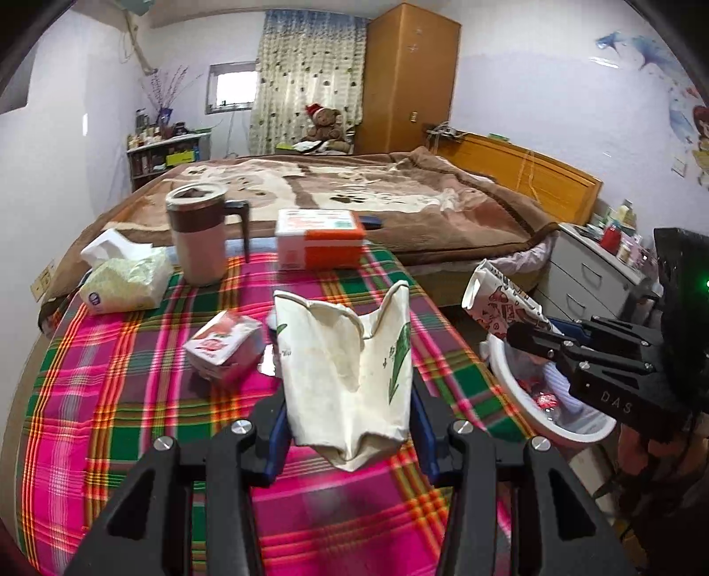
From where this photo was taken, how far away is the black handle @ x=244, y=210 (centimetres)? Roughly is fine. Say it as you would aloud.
thirty-two centimetres

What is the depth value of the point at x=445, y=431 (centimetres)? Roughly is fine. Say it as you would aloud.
seven centimetres

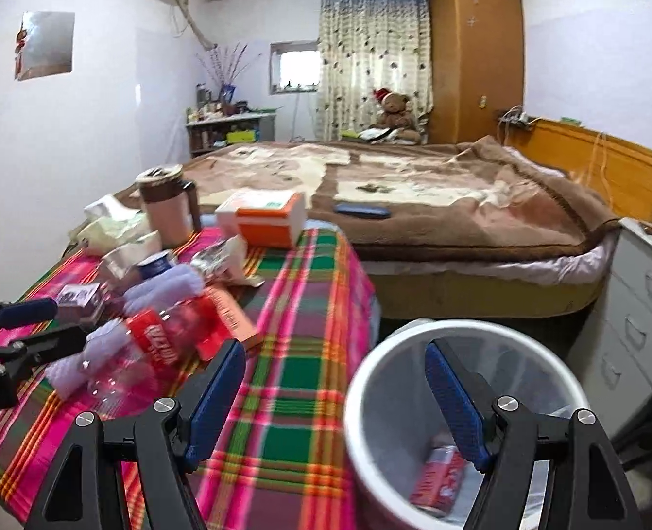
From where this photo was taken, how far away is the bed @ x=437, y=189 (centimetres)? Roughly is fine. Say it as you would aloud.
one hundred two centimetres

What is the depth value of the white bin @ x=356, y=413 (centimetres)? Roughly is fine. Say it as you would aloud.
twenty-two centimetres

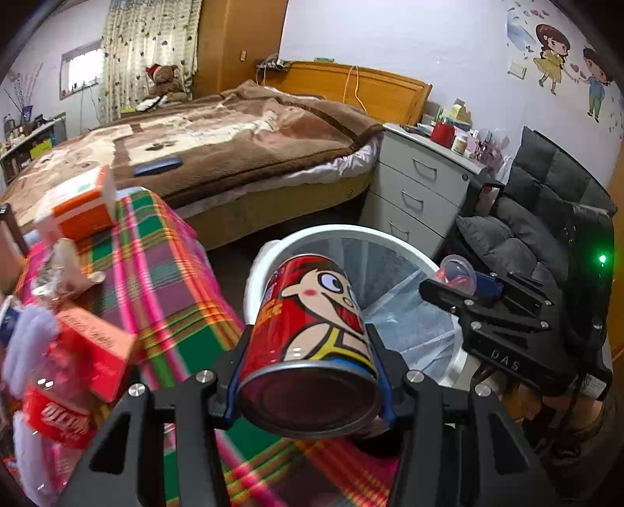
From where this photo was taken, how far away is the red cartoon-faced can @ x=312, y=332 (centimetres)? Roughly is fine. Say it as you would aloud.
eight centimetres

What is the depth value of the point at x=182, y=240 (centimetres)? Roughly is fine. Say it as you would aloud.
twenty-seven centimetres

